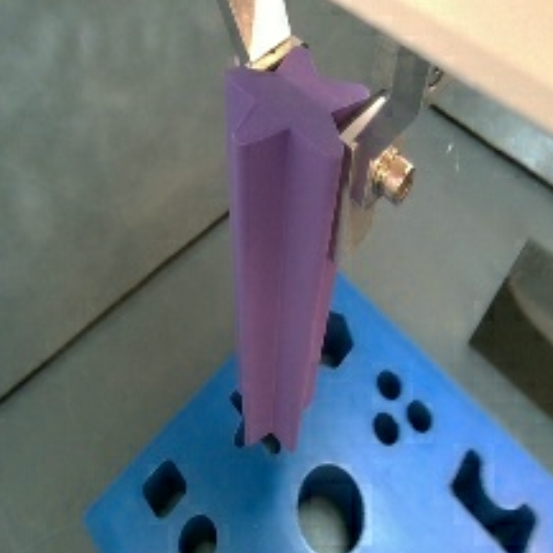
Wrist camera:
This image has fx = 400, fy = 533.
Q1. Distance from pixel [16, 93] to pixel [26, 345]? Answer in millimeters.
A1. 154 mm

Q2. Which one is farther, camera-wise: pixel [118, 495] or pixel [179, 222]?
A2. pixel [179, 222]

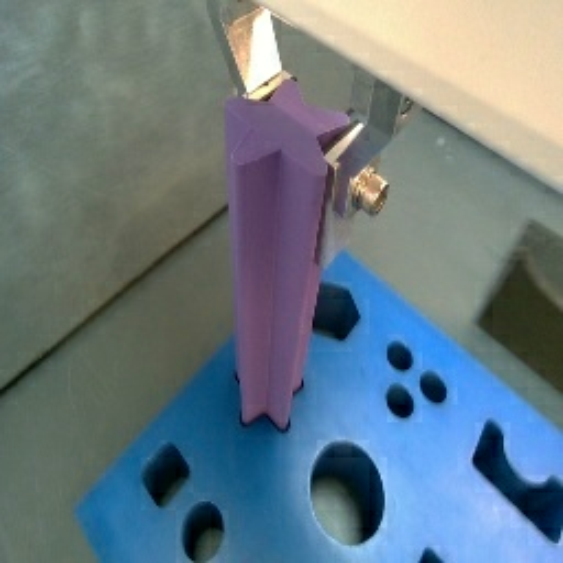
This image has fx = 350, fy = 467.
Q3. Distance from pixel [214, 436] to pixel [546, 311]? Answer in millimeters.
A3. 269 mm

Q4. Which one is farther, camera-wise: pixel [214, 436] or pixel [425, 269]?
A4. pixel [425, 269]

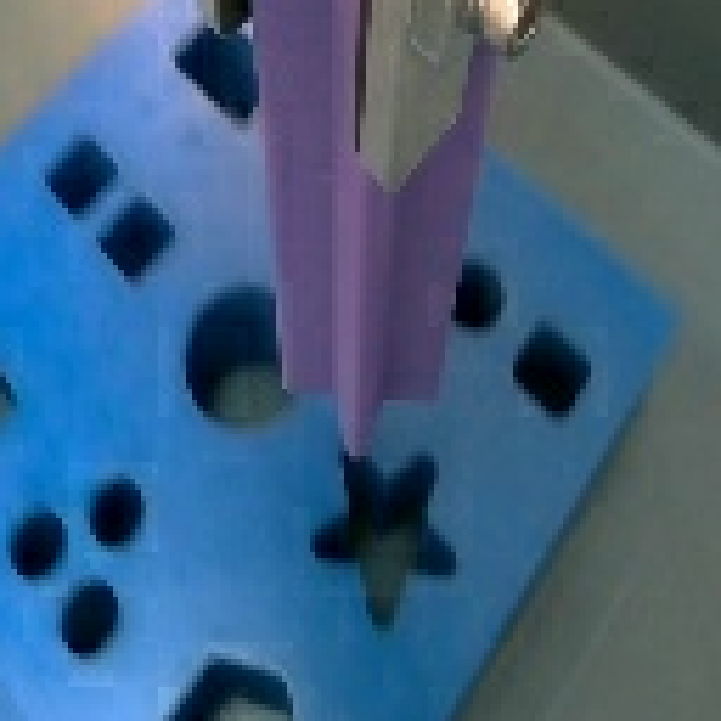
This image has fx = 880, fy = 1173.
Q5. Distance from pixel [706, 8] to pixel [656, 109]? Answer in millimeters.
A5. 49 mm

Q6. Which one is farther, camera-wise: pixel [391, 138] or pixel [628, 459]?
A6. pixel [628, 459]

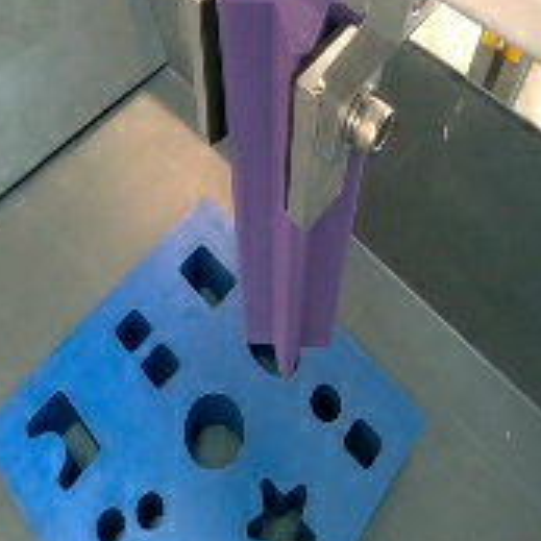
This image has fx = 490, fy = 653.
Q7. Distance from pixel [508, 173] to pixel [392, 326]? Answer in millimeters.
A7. 147 mm

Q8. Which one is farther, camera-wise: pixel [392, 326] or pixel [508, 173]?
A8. pixel [392, 326]

